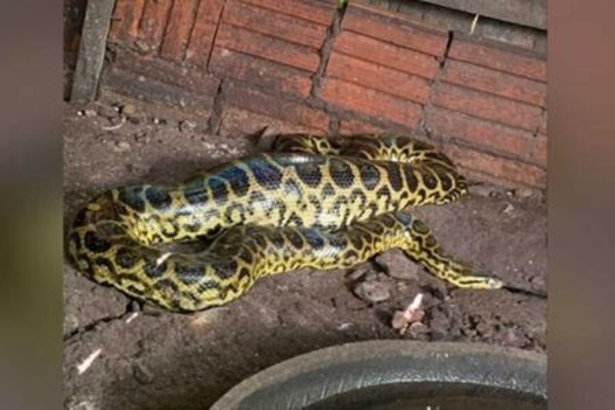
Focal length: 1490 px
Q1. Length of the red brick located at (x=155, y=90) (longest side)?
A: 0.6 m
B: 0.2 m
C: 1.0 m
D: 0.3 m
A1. B: 0.2 m

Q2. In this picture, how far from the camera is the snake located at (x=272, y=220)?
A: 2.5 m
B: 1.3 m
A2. A: 2.5 m

